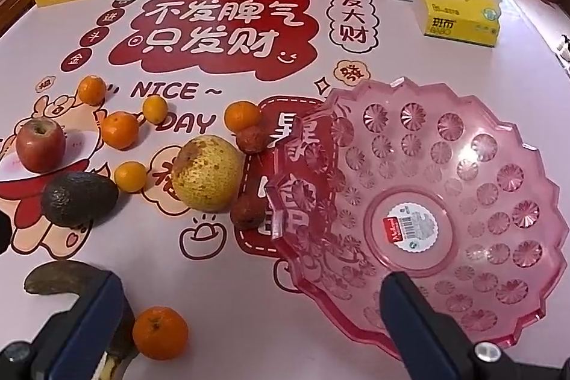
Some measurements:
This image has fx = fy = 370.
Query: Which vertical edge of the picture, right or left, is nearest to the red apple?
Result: left
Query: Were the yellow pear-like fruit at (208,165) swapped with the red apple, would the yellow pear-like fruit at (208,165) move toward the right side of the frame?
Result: no
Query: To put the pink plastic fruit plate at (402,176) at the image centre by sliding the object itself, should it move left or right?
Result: left
